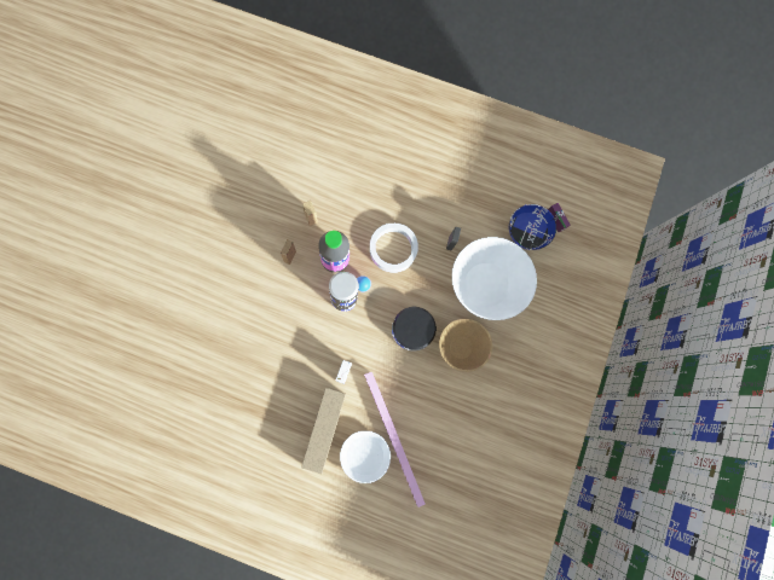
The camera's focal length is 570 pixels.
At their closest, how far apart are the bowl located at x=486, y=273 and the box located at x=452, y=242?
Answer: Approx. 0.018 meters.
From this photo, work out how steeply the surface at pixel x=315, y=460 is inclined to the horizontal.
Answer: Approx. 0 deg.
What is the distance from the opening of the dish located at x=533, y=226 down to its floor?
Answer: Approx. 0.024 meters.
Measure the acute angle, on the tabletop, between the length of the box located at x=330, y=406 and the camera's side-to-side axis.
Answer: Approx. 74 deg.
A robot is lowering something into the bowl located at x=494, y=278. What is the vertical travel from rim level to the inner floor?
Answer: Approx. 0.062 meters.
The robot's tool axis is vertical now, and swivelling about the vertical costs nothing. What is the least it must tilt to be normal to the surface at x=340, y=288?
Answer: Approx. 1 deg.
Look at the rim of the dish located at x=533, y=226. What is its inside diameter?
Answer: Approx. 0.093 meters.
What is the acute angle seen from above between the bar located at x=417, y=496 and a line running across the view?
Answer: Approx. 67 deg.
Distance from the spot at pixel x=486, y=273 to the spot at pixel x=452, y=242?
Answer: Approx. 0.105 meters.
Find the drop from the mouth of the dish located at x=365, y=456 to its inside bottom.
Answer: Approx. 0.021 meters.
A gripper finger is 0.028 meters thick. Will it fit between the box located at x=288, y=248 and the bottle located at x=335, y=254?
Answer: Yes.
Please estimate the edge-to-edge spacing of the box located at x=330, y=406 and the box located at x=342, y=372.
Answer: Approx. 0.017 meters.
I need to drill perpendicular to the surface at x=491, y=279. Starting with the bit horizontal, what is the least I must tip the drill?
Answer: Approx. 90 deg.
